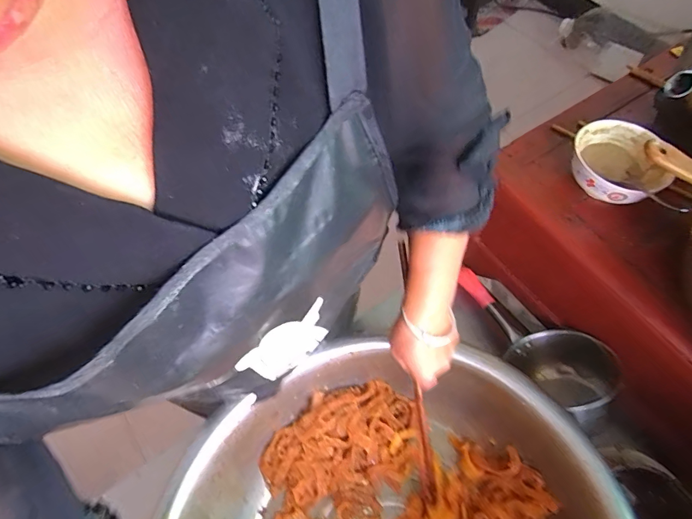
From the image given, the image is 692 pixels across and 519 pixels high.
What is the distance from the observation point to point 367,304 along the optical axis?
2.432ft

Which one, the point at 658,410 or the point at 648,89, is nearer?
the point at 658,410

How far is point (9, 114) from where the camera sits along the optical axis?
0.481ft

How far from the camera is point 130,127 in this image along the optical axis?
0.550 ft

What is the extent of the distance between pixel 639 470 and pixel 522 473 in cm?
17.7

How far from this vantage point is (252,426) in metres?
0.58

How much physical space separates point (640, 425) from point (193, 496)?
2.184 feet

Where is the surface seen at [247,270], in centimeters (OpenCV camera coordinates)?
(-5.3, 0.6, 22.8)

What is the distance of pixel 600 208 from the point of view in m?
0.60

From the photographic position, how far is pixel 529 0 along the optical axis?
219.7 cm

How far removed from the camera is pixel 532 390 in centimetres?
53.1

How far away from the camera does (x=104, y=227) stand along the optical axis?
176 mm

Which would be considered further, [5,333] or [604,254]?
[604,254]

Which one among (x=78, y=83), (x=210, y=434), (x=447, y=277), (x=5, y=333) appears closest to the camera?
(x=78, y=83)

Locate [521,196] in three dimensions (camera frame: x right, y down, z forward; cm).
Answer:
(26.7, -9.5, 61.1)

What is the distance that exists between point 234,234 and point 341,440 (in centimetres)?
47.7

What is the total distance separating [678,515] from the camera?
20.83 inches

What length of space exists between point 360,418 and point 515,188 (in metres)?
0.42

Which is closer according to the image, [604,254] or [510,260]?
[604,254]

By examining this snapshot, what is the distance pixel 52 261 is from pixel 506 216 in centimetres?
61.8

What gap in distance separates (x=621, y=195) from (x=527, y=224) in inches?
5.05

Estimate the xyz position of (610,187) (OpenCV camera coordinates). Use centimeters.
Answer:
(35.4, -9.7, 53.3)

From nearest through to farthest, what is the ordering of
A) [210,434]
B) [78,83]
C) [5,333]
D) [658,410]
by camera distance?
[78,83]
[5,333]
[210,434]
[658,410]
